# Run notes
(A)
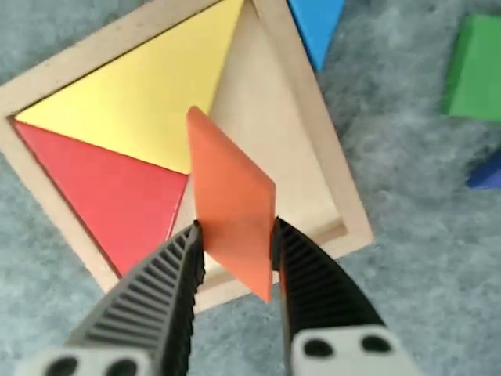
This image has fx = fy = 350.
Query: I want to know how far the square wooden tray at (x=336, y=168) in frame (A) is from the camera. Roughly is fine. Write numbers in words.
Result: one hundred forty-one millimetres
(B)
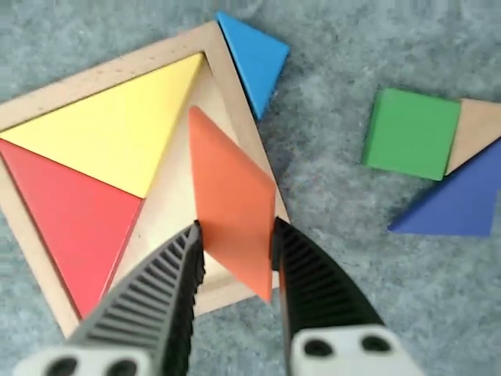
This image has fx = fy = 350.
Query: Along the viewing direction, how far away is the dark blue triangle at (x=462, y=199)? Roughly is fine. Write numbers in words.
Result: one hundred fifty-six millimetres
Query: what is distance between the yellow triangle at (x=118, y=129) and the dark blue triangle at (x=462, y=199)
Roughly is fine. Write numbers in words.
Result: one hundred fifty-six millimetres
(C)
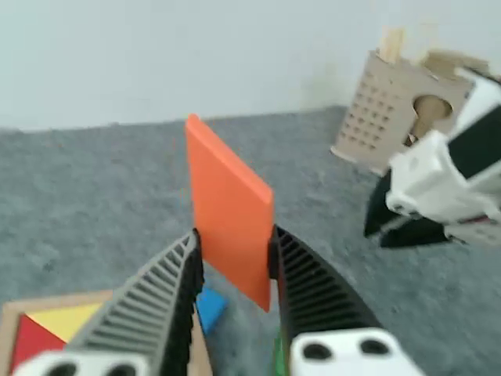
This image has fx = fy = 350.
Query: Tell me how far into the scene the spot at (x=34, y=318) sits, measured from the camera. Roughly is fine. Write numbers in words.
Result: two hundred twelve millimetres
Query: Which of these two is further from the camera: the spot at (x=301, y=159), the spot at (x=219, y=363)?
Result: the spot at (x=301, y=159)
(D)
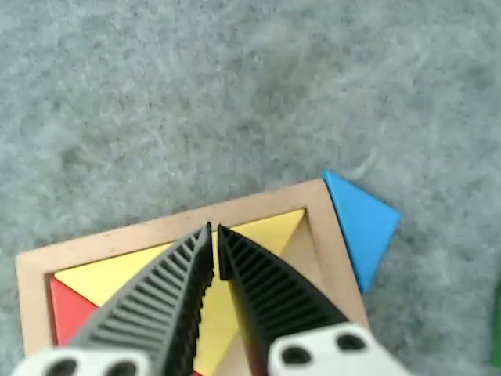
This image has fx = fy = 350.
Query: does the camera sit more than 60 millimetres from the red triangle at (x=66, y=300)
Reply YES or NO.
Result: YES
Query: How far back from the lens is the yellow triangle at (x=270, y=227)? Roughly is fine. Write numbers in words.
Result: one hundred twenty-nine millimetres
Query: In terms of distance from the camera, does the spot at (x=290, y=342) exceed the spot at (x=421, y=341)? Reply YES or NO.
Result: NO
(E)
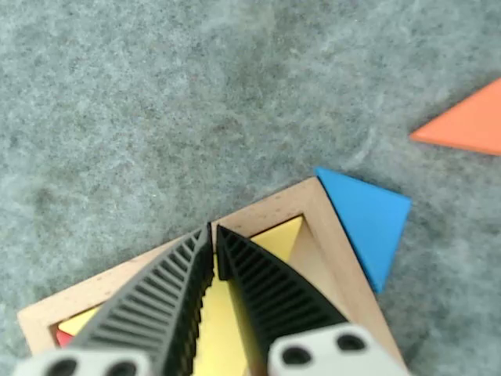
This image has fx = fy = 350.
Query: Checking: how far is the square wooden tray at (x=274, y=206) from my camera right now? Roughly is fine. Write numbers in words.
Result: one hundred nineteen millimetres
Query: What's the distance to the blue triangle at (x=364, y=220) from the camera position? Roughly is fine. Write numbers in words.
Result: one hundred fourteen millimetres
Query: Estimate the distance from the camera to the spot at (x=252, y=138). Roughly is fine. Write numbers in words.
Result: one hundred twenty-one millimetres
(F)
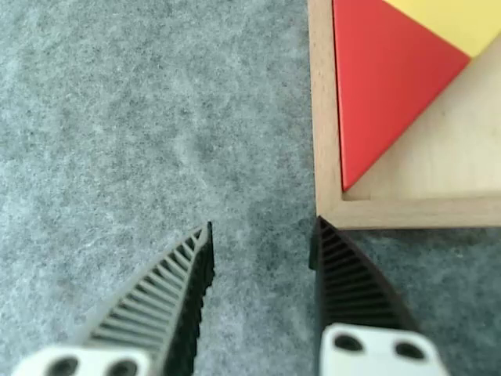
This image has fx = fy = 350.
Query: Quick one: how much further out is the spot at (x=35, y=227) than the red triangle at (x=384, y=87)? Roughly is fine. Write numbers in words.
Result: thirty-four millimetres
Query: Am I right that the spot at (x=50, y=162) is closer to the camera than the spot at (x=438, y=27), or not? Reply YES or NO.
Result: NO
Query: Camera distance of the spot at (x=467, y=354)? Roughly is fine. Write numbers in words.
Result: one hundred twenty-five millimetres
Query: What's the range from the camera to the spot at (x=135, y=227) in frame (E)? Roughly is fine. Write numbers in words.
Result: one hundred twenty-seven millimetres
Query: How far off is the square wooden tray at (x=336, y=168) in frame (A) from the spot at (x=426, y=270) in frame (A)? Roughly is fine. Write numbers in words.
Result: sixty-seven millimetres
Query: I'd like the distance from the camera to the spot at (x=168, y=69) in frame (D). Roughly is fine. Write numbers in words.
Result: one hundred forty-seven millimetres
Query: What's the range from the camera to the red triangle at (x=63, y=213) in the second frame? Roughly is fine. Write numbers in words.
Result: one hundred sixty-six millimetres
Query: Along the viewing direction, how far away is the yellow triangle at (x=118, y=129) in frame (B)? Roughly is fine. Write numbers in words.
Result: one hundred fifty-nine millimetres
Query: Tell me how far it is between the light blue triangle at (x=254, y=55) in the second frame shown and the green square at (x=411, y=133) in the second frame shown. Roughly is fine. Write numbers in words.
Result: seventy-four millimetres
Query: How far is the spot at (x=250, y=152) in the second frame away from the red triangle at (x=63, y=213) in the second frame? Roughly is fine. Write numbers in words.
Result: ninety-two millimetres
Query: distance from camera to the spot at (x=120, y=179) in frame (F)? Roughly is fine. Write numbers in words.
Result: one hundred sixty-five millimetres
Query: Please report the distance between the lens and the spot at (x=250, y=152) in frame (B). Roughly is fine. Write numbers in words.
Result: one hundred fifty-eight millimetres
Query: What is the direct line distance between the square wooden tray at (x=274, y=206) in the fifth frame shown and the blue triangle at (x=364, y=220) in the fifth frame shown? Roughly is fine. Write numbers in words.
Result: twenty-nine millimetres
